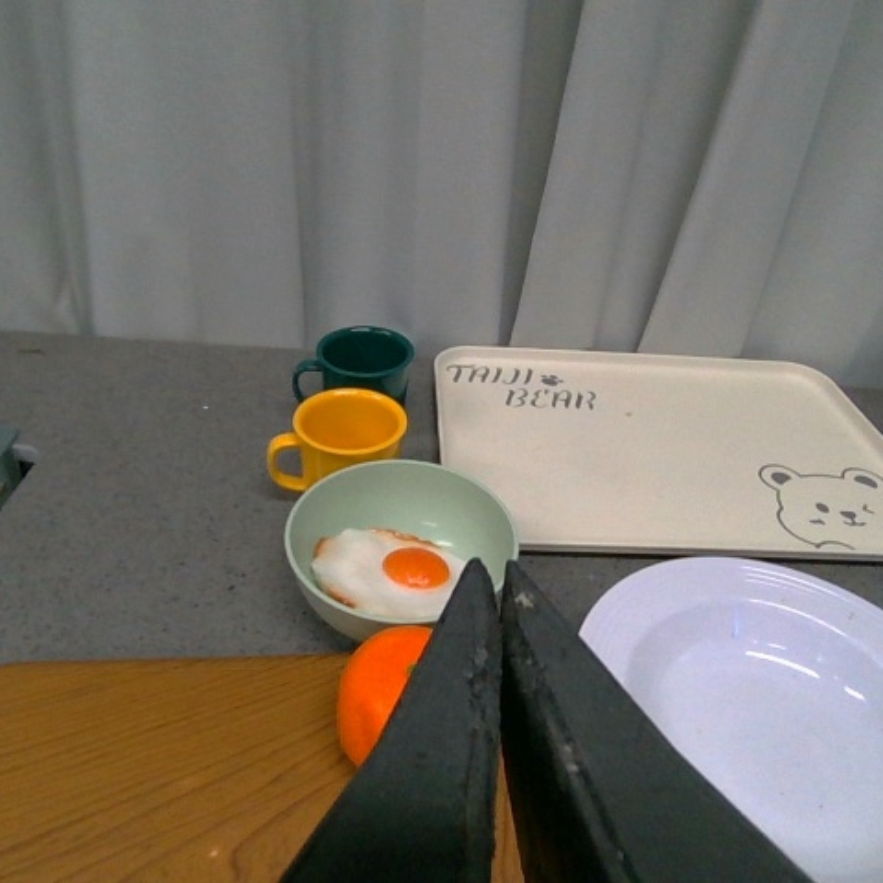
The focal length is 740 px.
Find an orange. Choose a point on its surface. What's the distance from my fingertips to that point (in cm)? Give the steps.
Where the fingertips would meet: pixel (488, 586), depth ≈ 10.2 cm
Orange: pixel (376, 672), depth ≈ 32.3 cm
Forward = object depth - fingertip depth = 32.3 - 10.2 = 22.1 cm
Right of the fingertips ≈ -2.7 cm
Down from the fingertips ≈ 7.8 cm
Total distance = √(forward² + right² + down²) = √(22.1² + (-2.7)² + 7.8²) = 23.6 cm
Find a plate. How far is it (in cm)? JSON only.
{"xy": [817, 712], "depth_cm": 40.1}
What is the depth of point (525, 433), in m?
0.617
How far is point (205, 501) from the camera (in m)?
0.524
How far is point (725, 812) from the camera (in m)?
0.060
